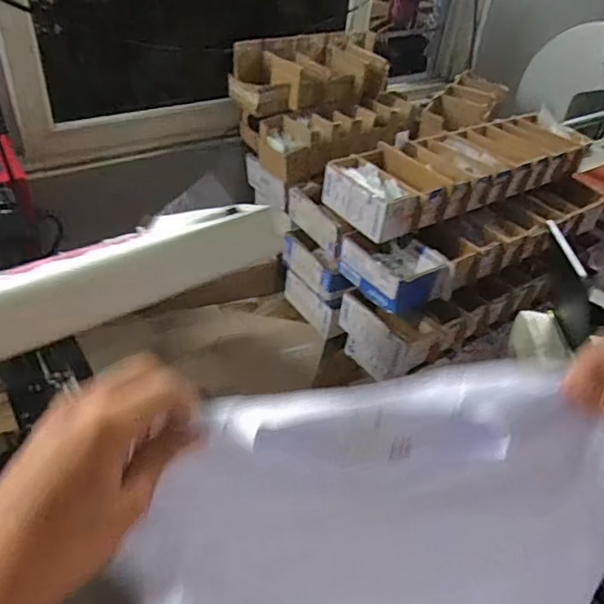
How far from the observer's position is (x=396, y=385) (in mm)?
319

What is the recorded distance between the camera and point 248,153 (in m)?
1.141

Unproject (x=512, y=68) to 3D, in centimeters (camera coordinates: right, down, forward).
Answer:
(70.8, -78.5, 177.3)

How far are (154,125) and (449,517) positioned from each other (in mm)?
928

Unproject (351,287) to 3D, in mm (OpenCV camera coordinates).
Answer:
(86, -25, 919)

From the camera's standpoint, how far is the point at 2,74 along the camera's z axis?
829mm

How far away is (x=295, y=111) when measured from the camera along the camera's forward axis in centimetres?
102.9

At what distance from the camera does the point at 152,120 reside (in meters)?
1.023

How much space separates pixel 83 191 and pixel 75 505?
852mm

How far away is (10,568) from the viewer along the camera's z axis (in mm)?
228

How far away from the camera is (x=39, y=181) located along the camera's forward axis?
0.920 meters

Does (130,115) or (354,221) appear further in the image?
(130,115)

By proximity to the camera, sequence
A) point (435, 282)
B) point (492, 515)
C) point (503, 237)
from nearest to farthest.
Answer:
point (492, 515) → point (435, 282) → point (503, 237)

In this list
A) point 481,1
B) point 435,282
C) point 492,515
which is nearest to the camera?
point 492,515

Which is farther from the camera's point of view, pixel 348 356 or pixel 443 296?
pixel 348 356

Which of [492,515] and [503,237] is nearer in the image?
[492,515]

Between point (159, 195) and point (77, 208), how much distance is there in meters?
0.165

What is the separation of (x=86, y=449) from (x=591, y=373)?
10.99 inches

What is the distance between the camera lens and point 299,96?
1.023 meters

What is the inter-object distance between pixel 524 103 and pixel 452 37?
0.288 m

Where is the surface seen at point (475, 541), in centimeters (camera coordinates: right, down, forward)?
(11.1, 15.3, 33.7)

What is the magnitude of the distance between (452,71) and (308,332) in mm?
915

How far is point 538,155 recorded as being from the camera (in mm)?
1016
